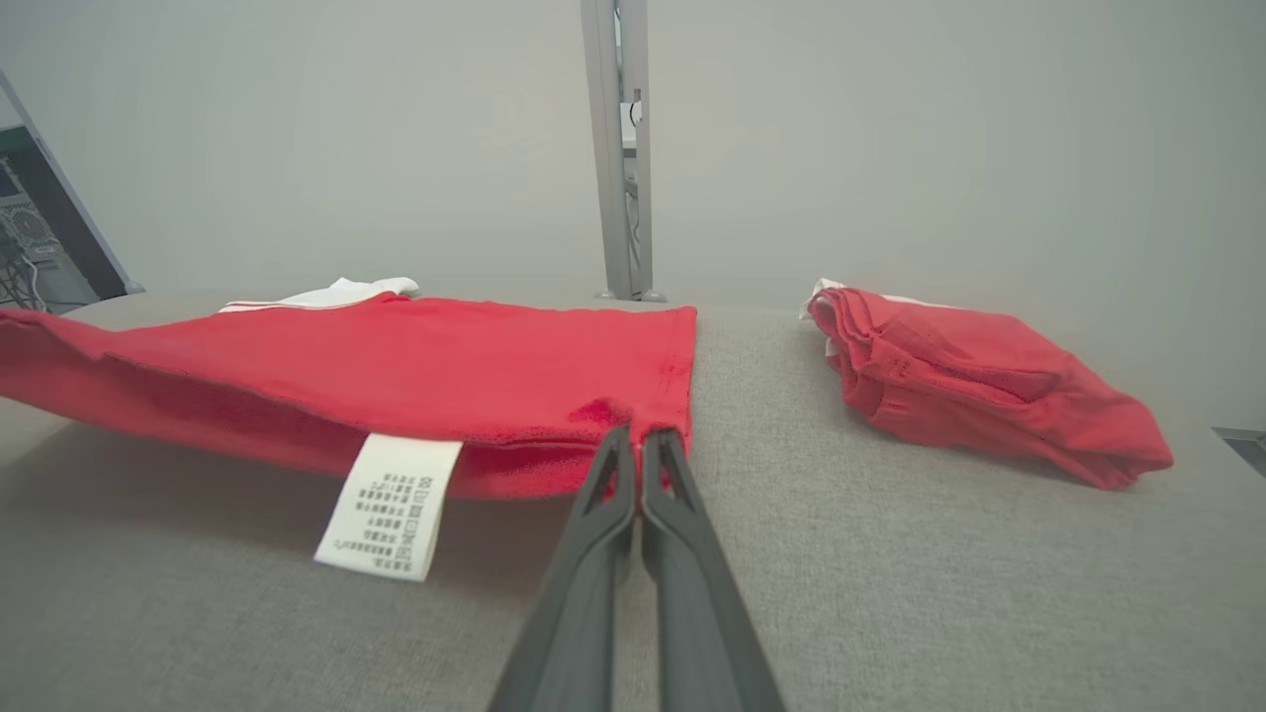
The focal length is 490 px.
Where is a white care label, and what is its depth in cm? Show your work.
Pixel: (384, 522)
Opposite edges: (369, 573), (404, 438)
Span in the image = sqrt((404 - 369)^2 + (573 - 438)^2) = 139 px
Real span: about 2.8 cm
Depth = focal length * real span / span in the image = 490 * 2.8 / 139 = 9.9 cm
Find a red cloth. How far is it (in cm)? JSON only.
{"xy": [960, 379], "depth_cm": 22.8}
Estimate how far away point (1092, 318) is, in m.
0.620
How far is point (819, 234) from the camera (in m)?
0.643
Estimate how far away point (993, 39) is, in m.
0.492
